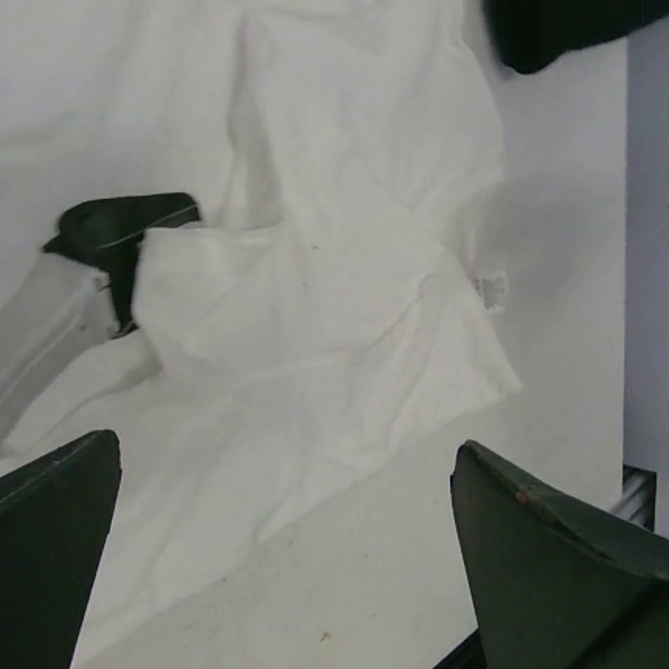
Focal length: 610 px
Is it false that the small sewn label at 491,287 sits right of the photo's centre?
No

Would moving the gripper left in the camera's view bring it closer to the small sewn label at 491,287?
No

